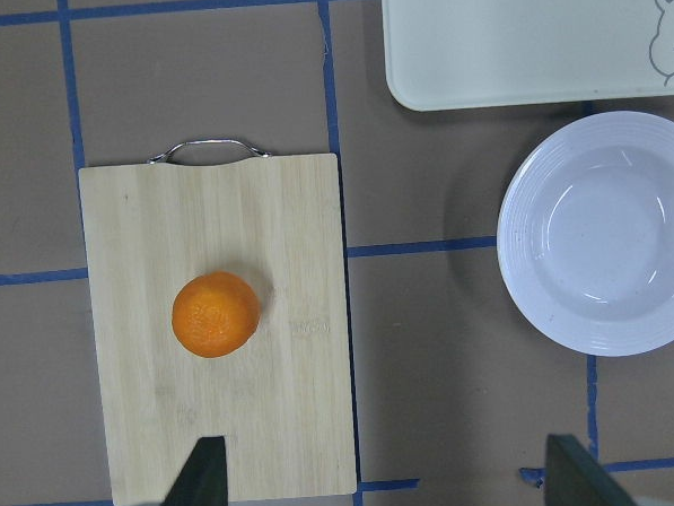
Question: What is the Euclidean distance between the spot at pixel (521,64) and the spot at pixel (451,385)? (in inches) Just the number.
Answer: 12.4

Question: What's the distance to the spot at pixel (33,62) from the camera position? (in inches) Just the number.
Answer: 19.2

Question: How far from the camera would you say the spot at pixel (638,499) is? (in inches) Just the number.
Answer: 20.8

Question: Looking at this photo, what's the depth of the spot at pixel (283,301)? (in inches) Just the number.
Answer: 19.5

